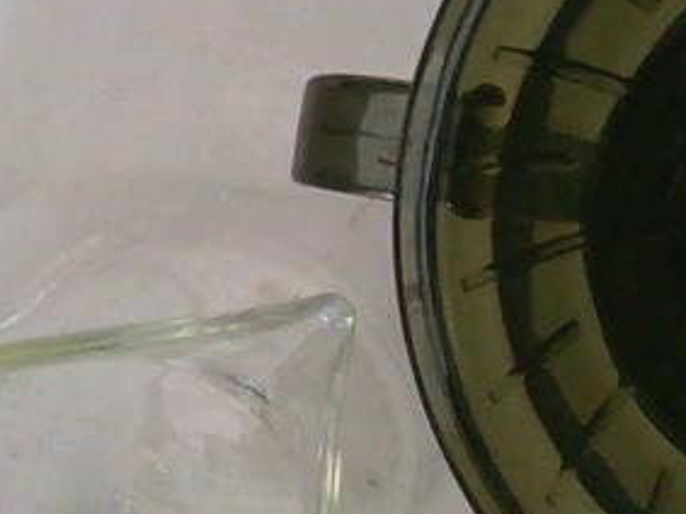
1. Pick the farther one: pixel (136, 173) or pixel (437, 207).
Pixel (136, 173).
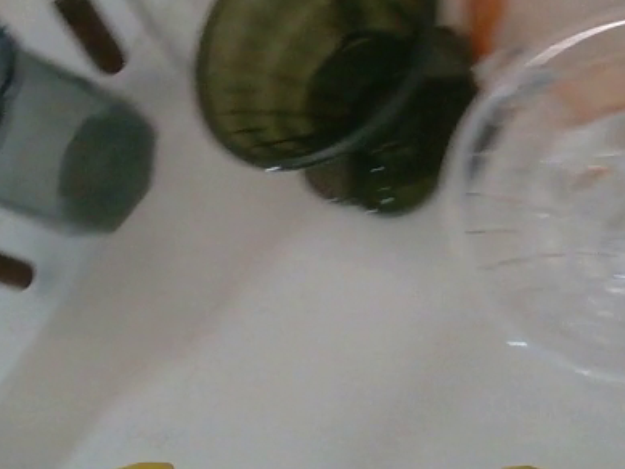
2. Pick the farther one: pixel (98, 344) or pixel (596, 36).
Pixel (98, 344).
